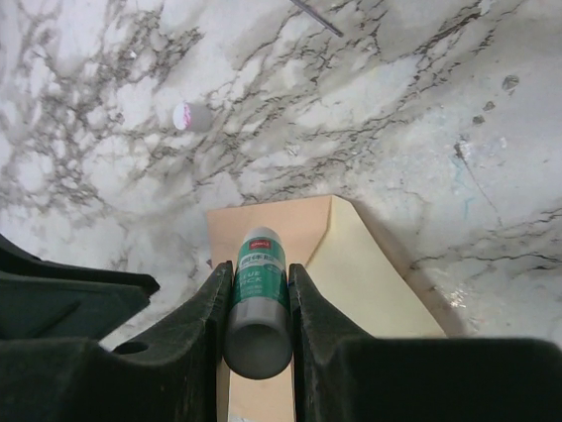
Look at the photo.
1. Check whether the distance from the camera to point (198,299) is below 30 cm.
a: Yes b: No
a: Yes
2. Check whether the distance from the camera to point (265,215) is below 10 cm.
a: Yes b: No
b: No
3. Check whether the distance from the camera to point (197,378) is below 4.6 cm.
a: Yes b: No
b: No
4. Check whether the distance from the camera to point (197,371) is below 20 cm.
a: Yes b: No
a: Yes
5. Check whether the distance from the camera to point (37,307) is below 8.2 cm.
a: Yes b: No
b: No
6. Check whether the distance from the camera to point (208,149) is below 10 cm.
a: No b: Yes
a: No
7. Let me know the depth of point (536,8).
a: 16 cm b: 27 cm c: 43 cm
a: 16 cm
